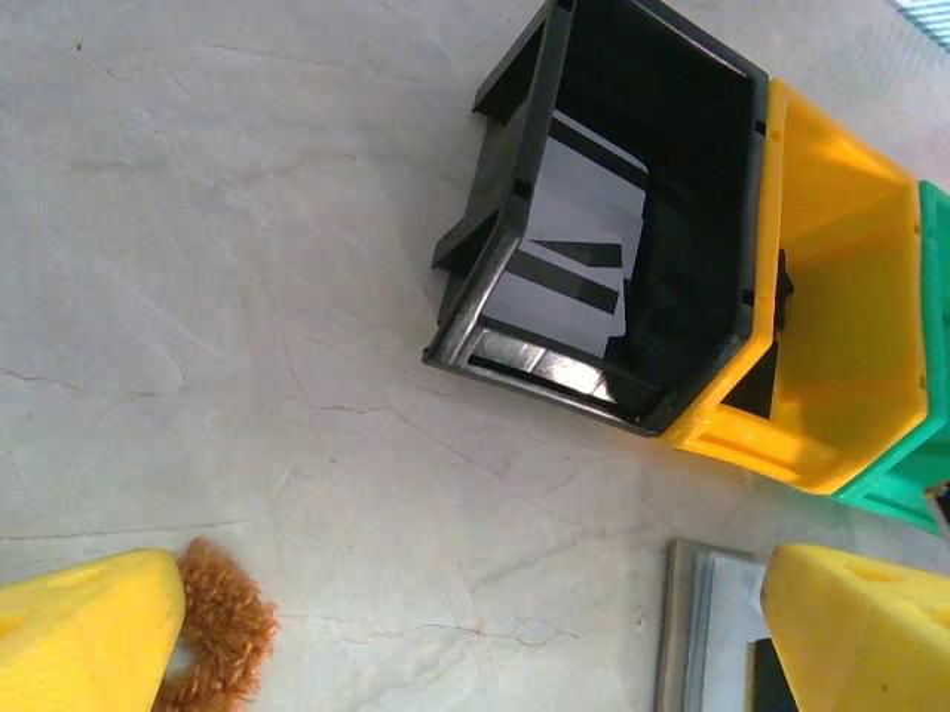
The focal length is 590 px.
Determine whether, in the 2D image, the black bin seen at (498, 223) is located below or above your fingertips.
Above

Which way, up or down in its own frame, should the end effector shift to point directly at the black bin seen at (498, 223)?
Up

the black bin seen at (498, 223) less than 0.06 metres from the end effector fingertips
No

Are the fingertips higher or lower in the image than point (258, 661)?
Higher

